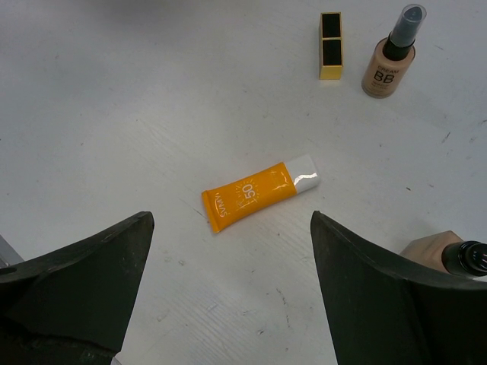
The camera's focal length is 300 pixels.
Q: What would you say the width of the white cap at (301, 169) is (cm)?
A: around 2.6 cm
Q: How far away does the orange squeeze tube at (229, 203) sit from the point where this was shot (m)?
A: around 0.294 m
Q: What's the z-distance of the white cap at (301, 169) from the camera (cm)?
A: around 29.0 cm
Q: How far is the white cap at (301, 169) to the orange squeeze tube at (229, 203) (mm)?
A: around 78 mm
